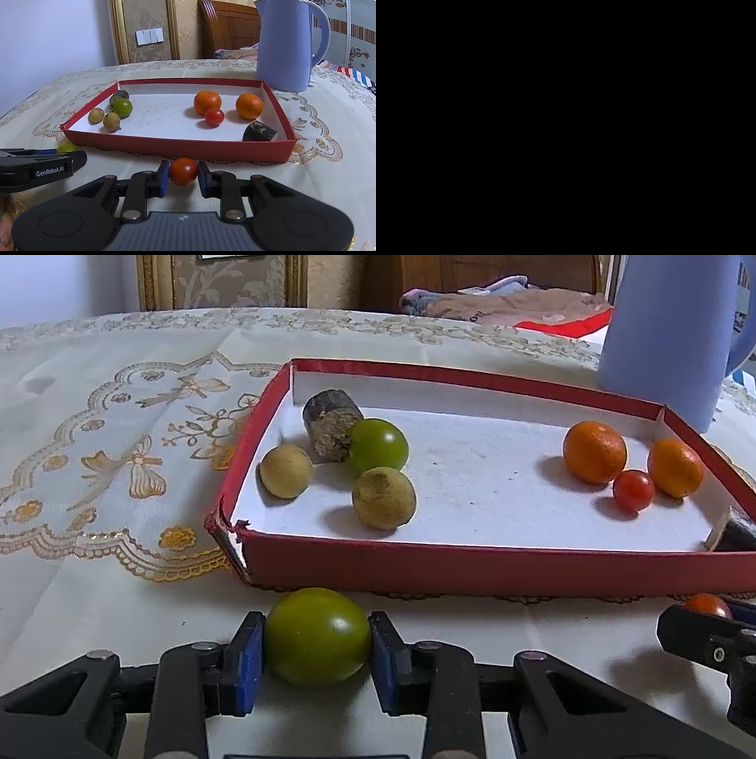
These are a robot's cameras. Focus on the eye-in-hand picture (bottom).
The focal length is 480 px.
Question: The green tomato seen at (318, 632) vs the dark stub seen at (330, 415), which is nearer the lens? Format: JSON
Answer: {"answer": "green tomato"}

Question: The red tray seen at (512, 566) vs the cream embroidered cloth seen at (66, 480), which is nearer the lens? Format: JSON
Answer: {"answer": "red tray"}

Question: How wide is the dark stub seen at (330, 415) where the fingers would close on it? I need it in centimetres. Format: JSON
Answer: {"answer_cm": 3.3}

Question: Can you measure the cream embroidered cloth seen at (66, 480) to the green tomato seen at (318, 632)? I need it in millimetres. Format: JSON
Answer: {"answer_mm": 202}

